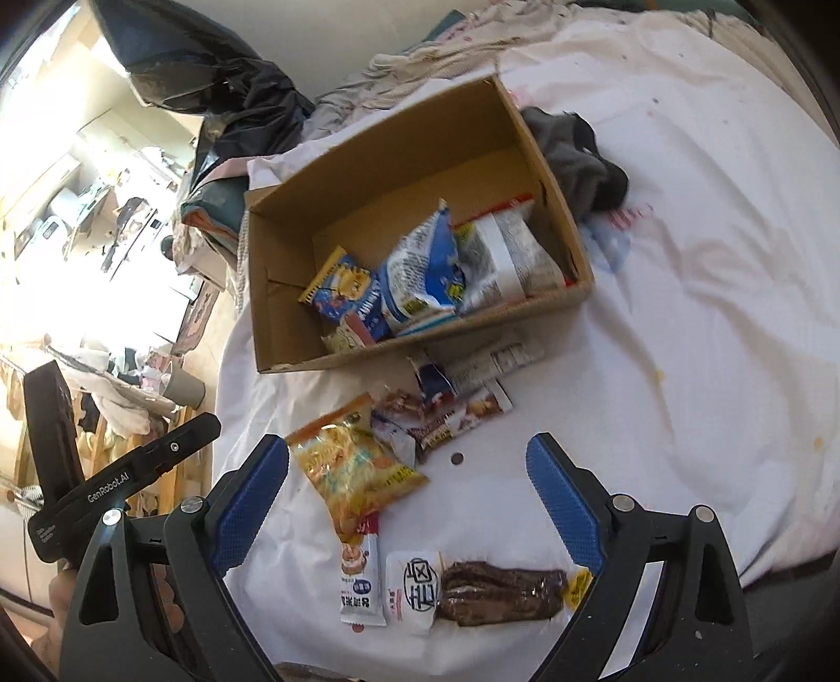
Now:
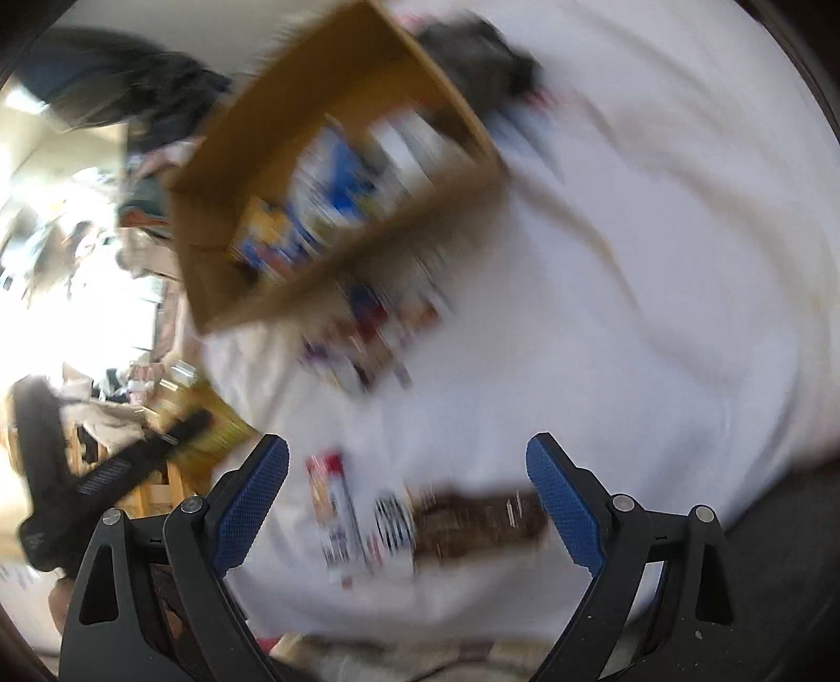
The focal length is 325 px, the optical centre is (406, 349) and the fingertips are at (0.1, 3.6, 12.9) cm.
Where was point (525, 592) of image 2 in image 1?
[532, 656]
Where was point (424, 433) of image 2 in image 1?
[466, 511]
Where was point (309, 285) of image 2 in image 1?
[382, 352]
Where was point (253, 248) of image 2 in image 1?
[328, 297]
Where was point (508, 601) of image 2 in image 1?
[512, 662]
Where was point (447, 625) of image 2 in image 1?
[448, 676]
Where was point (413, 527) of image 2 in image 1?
[439, 591]
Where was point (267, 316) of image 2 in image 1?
[330, 368]
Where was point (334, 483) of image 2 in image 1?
[368, 539]
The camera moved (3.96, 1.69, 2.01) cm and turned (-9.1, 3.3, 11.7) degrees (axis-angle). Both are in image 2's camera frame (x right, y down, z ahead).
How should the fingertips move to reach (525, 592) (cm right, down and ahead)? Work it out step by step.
Match in image 1: (532, 656)
Lens distortion: too large to triangulate
Depth ≈ 14.3 cm
Right of the camera ≈ 7.1 cm
Down from the camera ≈ 14.5 cm
Offset = (right, down, depth) − fingertips = (7.1, 14.5, 14.3) − (0.1, 3.6, 12.9) = (7.0, 10.9, 1.4) cm
If I closed now, would that point be between the fingertips? no
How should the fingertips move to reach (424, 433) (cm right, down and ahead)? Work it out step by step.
Match in image 1: (466, 511)
Lens distortion: too large to triangulate
Depth ≈ 21.3 cm
Right of the camera ≈ 1.2 cm
Down from the camera ≈ 5.7 cm
Offset = (right, down, depth) − fingertips = (1.2, 5.7, 21.3) − (0.1, 3.6, 12.9) = (1.1, 2.1, 8.4) cm
If I closed now, would that point be between the fingertips? no
